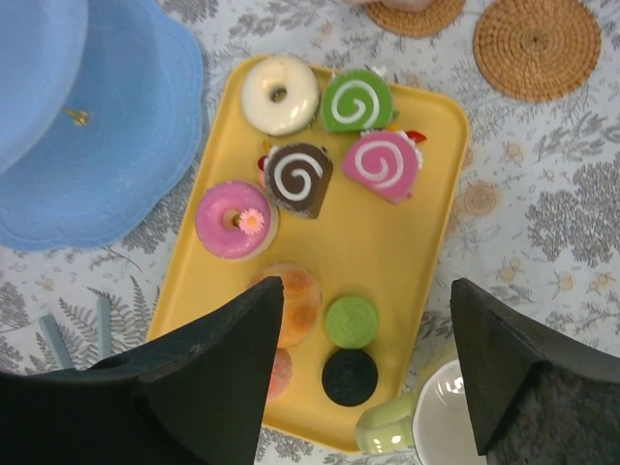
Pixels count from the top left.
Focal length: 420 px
Question: Seen from the camera, does reaching the pink donut seen at (232, 199) from its left put the hand between the green roll and the pink donut seen at (232, 199)?
Answer: No

Question: If the green roll and the pink donut seen at (232, 199) were packed in a box in reverse order from how the photo shows them, which side would the green roll be on, left or right?
Answer: Left

